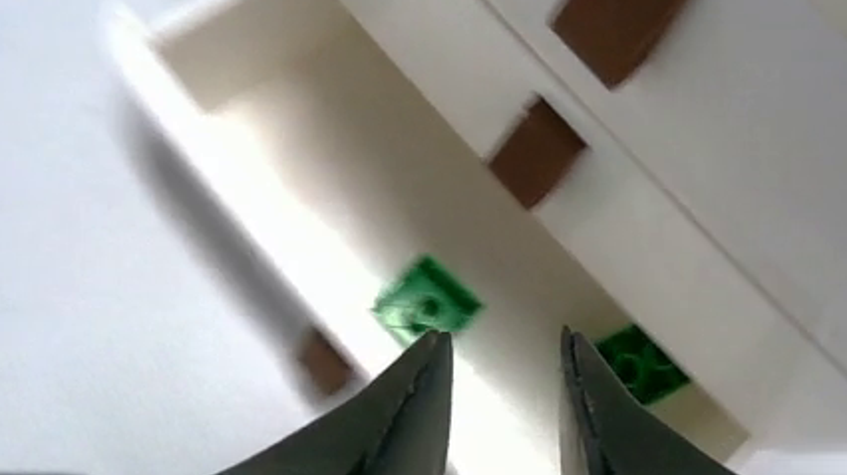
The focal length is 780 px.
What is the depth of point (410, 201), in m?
0.336
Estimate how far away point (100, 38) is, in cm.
32.8
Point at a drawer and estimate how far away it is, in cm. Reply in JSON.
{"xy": [830, 193], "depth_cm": 15.2}
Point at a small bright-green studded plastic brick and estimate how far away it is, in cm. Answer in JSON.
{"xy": [424, 301], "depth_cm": 30.6}
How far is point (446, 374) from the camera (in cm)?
13.9
